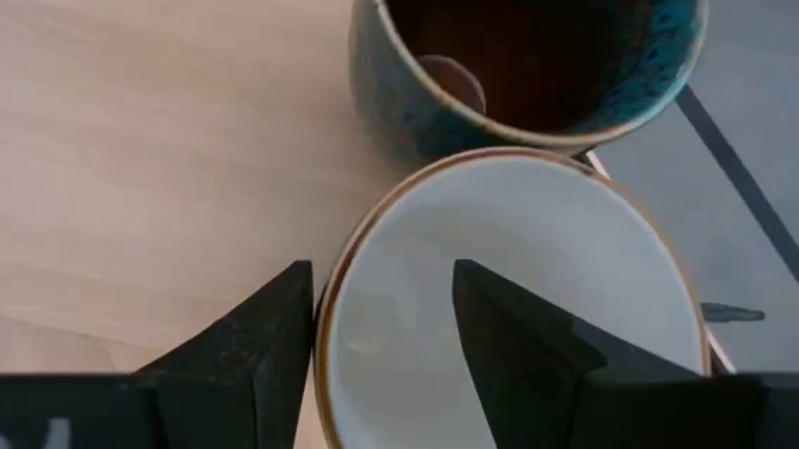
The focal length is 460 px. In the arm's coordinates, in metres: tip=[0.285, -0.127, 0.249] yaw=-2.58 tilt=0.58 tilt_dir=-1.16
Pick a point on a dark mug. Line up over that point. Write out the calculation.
Dark mug: at (525, 41)
Where the gripper would land: (377, 278)
Offset right in the picture ≈ 0.069 m
Offset up in the picture ≈ 0.098 m
Picture right, in the arm's axes = (cos(yaw), sin(yaw)) = (cos(-2.58), sin(-2.58)) = (-0.846, -0.533)
Picture up, in the arm's axes = (-sin(yaw), cos(yaw)) = (0.533, -0.846)
Move = offset right × picture right + offset up × picture up = 0.069 × (-0.846, -0.533) + 0.098 × (0.533, -0.846) = (-0.006, -0.120) m
Target = tip + move = (0.285, -0.127) + (-0.006, -0.120) = (0.279, -0.247) m
Distance to move = √((-0.006)² + (-0.120)²) = 0.120 m
Lined up already (within 0.02 m)? 0.120 ≥ 0.02, so no
